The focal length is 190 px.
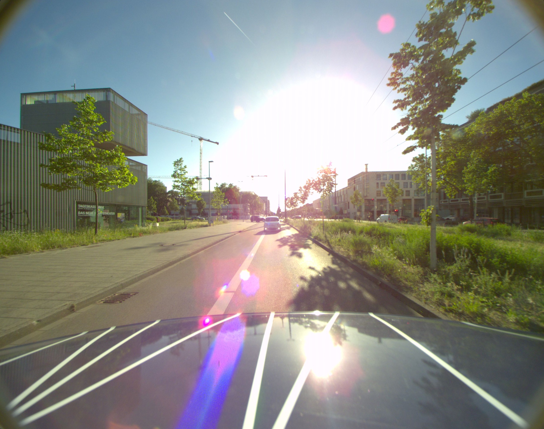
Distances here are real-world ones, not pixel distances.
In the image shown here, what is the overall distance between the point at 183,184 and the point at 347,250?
1902 cm

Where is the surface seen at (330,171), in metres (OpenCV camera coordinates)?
(4.16, -3.28, 13.77)

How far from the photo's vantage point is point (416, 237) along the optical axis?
7.12 m

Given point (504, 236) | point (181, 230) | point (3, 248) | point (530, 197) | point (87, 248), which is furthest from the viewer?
point (530, 197)

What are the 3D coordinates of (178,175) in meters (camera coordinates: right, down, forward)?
(-10.50, -4.62, 21.28)

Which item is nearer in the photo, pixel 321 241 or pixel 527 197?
pixel 321 241

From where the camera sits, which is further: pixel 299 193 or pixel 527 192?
pixel 527 192

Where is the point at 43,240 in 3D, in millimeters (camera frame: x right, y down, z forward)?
(-9886, 1032, 8241)

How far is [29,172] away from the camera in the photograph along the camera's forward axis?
1239cm

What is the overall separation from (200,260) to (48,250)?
626cm

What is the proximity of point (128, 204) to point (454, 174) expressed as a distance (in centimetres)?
4655

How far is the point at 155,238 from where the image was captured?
12.8 m

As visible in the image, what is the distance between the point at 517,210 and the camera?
33.8 metres

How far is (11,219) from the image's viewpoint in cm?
1158

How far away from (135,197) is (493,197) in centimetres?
5649

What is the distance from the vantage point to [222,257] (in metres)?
7.86

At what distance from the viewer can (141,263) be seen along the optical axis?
21.4ft

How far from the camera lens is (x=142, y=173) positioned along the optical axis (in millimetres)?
21752

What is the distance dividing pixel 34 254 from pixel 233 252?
7.28 meters

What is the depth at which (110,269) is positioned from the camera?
5738 mm

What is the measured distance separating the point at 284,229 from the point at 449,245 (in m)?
16.7

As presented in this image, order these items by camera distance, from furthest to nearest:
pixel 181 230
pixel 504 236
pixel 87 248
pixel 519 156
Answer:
1. pixel 519 156
2. pixel 181 230
3. pixel 504 236
4. pixel 87 248

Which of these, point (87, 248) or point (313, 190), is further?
point (313, 190)
